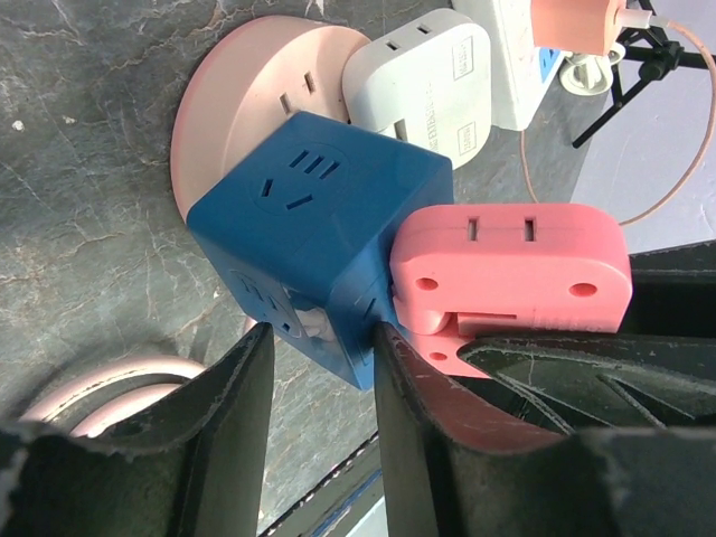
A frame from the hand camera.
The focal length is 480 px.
Checking: how far is the surface at (270, 376) from my camera right now (inches)? Roughly 5.0 inches.
Checking: how far is the surface at (370, 418) from my camera right now (inches)? Roughly 16.4 inches.
Checking: how far is the surface at (435, 81) from my camera right now (inches)? Roughly 7.2 inches.
Checking: how far is the surface at (461, 367) from my camera right now (inches)? Roughly 5.9 inches.
Checking: how far is the surface at (368, 57) from my camera right now (inches)? Roughly 6.8 inches.
Checking: how far is the surface at (189, 197) from my camera right now (inches)? Roughly 6.6 inches.
What is the depth value of the surface at (328, 365) (inches)? 6.0 inches.
What distance is there between the surface at (189, 197) and the surface at (461, 367) (inches)? They're about 4.3 inches apart.
